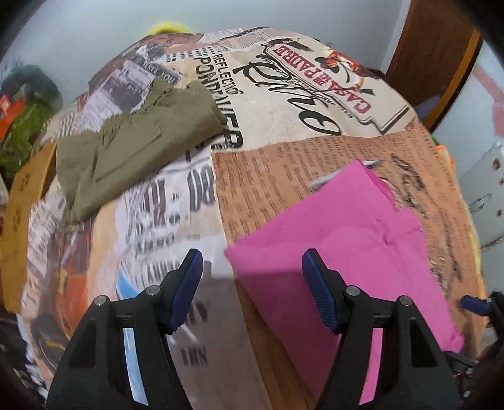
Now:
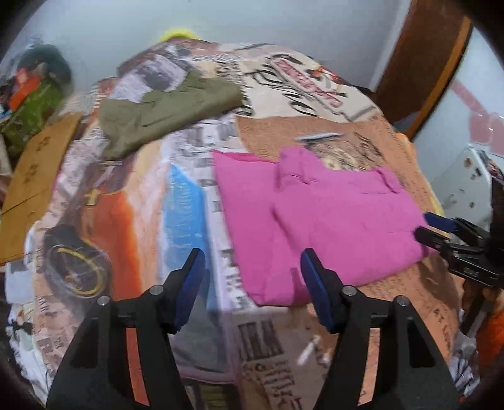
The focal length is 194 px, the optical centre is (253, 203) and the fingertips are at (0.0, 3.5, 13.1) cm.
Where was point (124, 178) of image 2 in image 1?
[86, 256]
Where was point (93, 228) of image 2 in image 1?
[68, 322]
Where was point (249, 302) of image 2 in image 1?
out of view
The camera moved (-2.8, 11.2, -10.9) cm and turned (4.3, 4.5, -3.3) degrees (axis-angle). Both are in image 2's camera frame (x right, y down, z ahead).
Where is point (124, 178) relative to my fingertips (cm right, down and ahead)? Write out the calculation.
Same point in image 1: (86, 256)
Lens distortion: too large to triangulate
Estimated depth ≈ 26.4 cm
Right of the camera ≈ -20.9 cm
Down from the camera ≈ -4.0 cm
From the fingertips = (right, down, depth) − fingertips = (-20.9, -4.0, 26.4) − (0.0, 3.5, 13.1) = (-20.9, -7.5, 13.3) cm
Would the fingertips close on that exact spot? no
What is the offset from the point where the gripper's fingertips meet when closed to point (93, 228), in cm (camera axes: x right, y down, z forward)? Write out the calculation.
Same point in image 1: (68, 322)
Lens distortion: too large to triangulate
Estimated depth ≈ 20.1 cm
Right of the camera ≈ -22.3 cm
Down from the camera ≈ 3.6 cm
From the fingertips = (right, down, depth) − fingertips = (-22.3, 3.6, 20.1) − (0.0, 3.5, 13.1) = (-22.3, 0.1, 7.0) cm
Would the fingertips close on that exact spot? no
